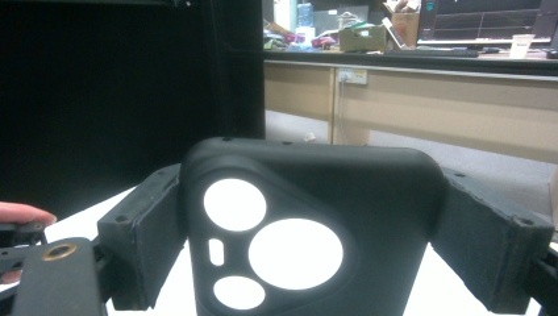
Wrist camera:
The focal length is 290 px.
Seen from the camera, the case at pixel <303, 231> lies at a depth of 0.08 metres.
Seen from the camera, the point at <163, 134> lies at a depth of 1.38 metres.
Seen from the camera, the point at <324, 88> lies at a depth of 1.75 metres.
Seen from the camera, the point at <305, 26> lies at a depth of 5.17 metres.
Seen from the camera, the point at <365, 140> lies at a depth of 2.21 metres.
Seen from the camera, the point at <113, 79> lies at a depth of 1.12 metres.
